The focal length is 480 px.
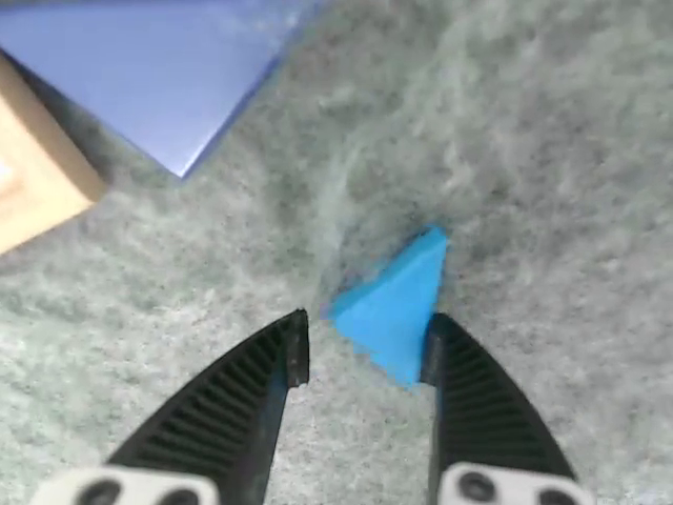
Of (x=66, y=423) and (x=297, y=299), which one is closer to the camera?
(x=297, y=299)

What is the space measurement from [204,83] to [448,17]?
0.047 m

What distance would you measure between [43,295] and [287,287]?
0.216 ft

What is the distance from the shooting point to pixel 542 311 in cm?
12.0

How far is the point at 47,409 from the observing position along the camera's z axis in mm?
153

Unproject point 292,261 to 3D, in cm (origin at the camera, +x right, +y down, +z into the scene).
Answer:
(-0.9, 0.4, 11.8)

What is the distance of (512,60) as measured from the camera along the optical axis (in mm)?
91

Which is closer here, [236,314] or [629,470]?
[236,314]

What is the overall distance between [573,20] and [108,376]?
5.77 inches

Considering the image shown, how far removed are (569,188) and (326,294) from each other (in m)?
0.061

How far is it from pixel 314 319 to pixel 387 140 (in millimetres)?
52

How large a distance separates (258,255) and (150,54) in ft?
0.164

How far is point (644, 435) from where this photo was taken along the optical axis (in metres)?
0.141

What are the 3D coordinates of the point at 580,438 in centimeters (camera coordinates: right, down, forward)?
(7.5, 5.7, 14.3)

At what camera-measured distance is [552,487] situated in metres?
0.074

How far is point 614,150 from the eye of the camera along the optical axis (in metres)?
0.098

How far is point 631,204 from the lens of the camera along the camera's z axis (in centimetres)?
10.4

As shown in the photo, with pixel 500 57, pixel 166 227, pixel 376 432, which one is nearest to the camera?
pixel 500 57

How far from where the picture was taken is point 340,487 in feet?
0.534

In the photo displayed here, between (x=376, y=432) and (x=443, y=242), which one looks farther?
(x=376, y=432)

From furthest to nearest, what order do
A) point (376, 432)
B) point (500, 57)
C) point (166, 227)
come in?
point (376, 432)
point (166, 227)
point (500, 57)

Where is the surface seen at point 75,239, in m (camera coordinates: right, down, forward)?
(-0.063, -0.002, 0.119)

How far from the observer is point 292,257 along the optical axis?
11.7cm
